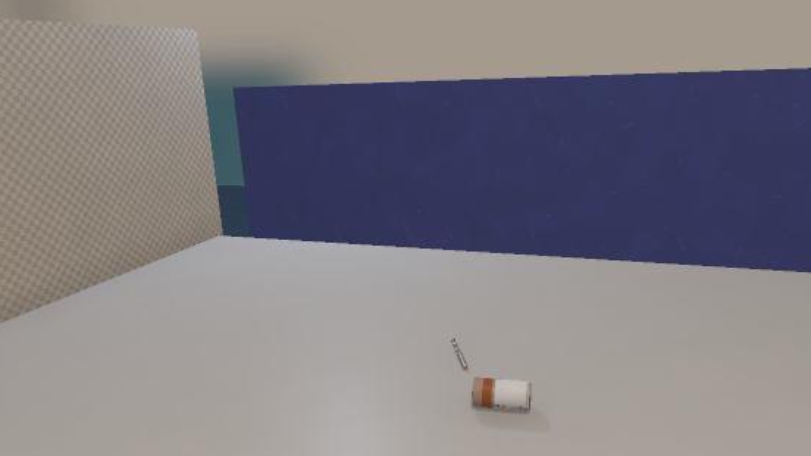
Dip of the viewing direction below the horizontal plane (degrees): 14°
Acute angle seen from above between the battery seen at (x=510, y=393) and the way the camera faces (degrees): 74°
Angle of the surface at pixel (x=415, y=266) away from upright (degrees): 90°
